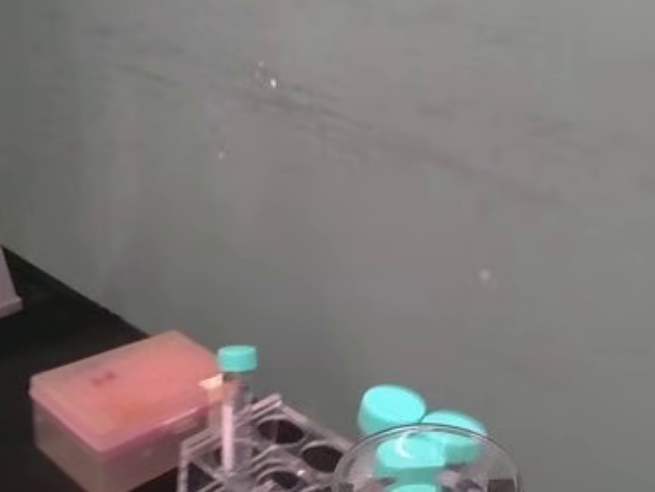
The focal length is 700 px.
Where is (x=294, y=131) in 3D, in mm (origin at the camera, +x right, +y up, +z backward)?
(-38, 137, -846)

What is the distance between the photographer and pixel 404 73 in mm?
732

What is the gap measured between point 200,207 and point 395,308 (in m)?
0.339

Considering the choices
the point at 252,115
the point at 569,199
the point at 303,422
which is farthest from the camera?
the point at 252,115

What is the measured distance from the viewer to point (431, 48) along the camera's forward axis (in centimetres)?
70.6

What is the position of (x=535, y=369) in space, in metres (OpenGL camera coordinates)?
(0.214, -0.127, -0.704)

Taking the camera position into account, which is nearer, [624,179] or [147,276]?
[624,179]

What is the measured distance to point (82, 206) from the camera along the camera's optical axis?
3.884 ft

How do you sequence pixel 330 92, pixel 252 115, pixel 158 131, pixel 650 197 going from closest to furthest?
pixel 650 197 < pixel 330 92 < pixel 252 115 < pixel 158 131

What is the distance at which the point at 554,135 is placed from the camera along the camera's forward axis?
2.105ft

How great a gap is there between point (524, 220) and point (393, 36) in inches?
9.33

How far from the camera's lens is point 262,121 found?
877 millimetres

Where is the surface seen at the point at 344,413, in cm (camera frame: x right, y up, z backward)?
(2.2, -21.5, -89.2)

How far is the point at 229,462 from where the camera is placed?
392mm

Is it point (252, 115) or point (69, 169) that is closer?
point (252, 115)

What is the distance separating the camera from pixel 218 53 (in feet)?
2.952

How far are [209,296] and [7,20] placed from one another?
609 mm

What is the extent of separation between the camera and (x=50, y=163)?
122.0cm

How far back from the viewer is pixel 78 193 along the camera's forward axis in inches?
46.59

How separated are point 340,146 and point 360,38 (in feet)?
0.401

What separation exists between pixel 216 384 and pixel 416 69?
0.404 m

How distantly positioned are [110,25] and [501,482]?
101.6cm

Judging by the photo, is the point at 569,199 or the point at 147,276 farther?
the point at 147,276
